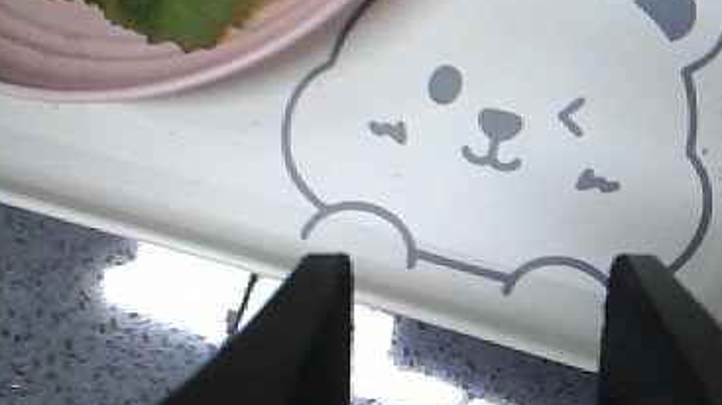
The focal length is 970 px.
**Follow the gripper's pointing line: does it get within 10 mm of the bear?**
No

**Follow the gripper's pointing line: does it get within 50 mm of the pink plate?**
No

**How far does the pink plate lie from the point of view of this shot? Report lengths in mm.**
265

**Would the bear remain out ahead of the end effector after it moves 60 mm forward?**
Yes

